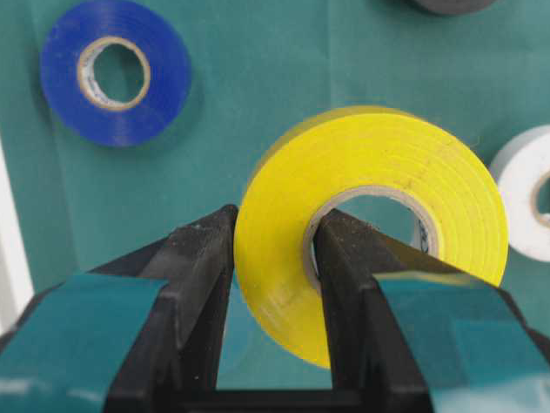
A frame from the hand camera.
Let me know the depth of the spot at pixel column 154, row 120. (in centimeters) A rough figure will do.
30 cm
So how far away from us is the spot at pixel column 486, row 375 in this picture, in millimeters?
70 mm
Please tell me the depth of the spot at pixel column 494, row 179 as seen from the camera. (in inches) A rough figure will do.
12 in
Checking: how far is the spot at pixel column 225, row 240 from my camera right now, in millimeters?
137 mm
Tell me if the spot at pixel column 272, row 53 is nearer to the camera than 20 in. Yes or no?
Yes
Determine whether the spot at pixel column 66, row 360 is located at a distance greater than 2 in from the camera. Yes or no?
Yes
